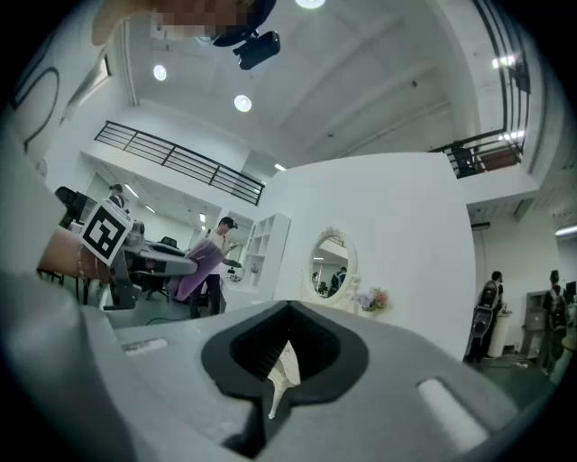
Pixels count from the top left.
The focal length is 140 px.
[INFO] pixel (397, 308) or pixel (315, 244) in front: pixel (397, 308)
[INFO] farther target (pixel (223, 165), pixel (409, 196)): pixel (223, 165)
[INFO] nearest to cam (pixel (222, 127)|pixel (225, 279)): pixel (225, 279)
